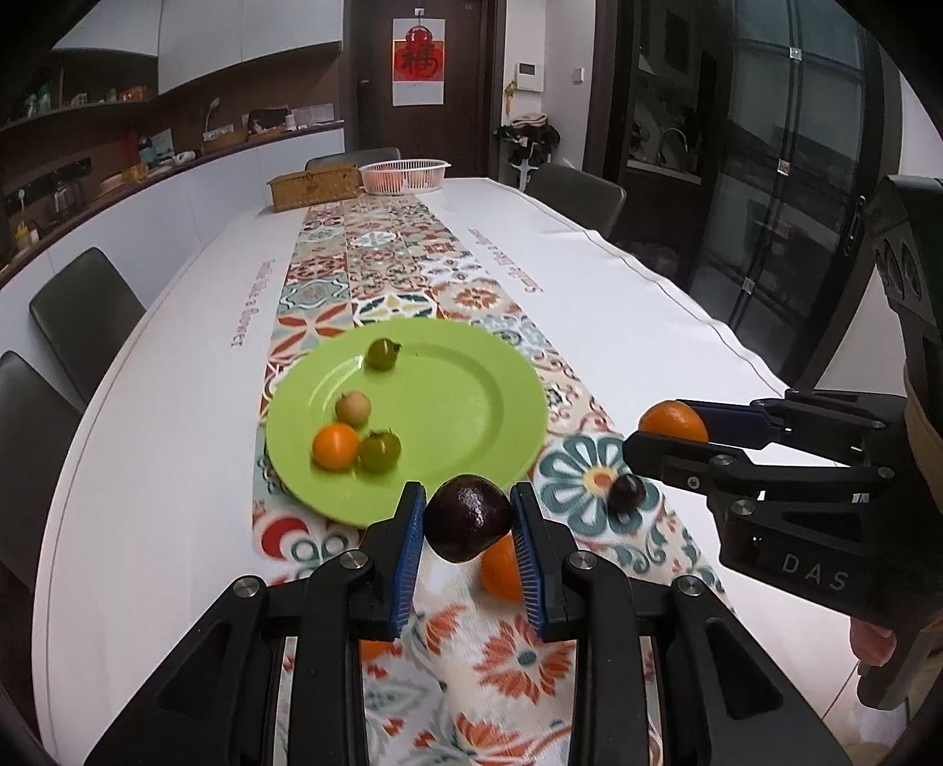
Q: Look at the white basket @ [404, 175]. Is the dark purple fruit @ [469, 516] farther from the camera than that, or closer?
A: Closer.
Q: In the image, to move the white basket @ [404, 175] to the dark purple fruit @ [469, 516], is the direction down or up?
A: Down.
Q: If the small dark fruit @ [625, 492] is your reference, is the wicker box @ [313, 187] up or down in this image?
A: Up.
